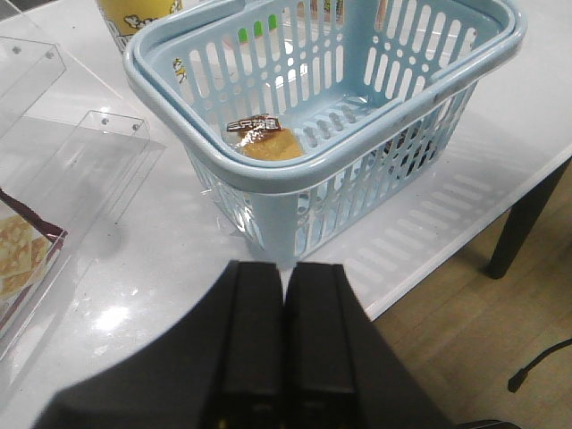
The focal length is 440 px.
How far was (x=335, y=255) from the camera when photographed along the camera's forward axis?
1.489 ft

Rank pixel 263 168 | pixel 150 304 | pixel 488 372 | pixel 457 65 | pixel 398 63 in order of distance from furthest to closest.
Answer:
1. pixel 488 372
2. pixel 398 63
3. pixel 150 304
4. pixel 457 65
5. pixel 263 168

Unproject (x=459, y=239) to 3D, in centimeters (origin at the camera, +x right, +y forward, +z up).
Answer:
(18.1, 46.1, -4.7)

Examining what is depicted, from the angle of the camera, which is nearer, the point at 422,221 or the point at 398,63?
the point at 422,221

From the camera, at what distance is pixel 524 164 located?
0.518 metres

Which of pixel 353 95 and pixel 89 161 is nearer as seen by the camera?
pixel 89 161

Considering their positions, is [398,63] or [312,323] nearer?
[312,323]

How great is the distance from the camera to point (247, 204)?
371mm

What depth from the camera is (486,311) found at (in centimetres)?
118.8

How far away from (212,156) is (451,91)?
0.646 ft

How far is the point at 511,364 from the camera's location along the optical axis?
1.103 m

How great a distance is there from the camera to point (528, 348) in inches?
44.30

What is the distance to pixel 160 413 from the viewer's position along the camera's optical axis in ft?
0.199

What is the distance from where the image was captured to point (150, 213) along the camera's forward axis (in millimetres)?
496

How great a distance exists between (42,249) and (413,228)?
1.241 feet

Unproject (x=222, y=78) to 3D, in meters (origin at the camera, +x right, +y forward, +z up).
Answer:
(-0.068, 0.471, 0.125)

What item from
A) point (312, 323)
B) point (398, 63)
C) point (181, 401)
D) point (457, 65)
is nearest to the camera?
point (181, 401)

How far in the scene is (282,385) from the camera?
0.241 ft

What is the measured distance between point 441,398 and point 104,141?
958 millimetres

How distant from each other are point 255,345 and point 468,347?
1.207 meters

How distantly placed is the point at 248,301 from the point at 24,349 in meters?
0.405

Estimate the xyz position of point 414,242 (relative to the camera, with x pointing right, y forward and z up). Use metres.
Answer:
(0.133, 0.459, -0.050)

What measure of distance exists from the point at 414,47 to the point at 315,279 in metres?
0.458
